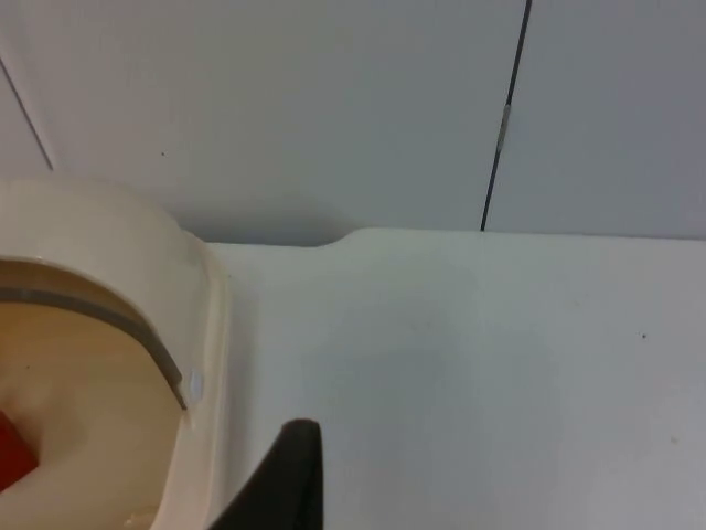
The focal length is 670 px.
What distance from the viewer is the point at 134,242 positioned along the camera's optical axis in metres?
0.339

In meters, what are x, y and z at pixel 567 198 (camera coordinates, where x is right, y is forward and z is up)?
(0.192, 0.601, 0.077)

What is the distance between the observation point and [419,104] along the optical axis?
527mm

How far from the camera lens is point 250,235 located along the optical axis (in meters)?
0.673

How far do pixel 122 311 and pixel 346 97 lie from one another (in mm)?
281

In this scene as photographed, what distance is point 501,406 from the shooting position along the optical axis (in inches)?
20.74

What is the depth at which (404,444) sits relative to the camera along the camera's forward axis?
0.508m

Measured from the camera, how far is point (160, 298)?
34.1 centimetres

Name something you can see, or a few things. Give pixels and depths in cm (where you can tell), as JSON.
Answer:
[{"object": "red block", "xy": [10, 452]}, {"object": "box", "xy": [98, 363], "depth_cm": 51.7}]

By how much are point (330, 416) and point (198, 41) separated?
11.73 inches

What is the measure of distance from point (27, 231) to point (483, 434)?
351mm

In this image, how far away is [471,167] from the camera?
0.578 metres

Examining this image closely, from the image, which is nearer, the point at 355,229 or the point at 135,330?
the point at 135,330

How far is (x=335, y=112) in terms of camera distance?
0.539 metres

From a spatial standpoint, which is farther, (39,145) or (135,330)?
(39,145)

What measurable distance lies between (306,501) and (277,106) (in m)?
0.487

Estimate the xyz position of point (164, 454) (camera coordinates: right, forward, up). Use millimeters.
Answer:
(-135, 487, -123)

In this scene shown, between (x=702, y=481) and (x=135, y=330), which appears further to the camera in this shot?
(x=702, y=481)
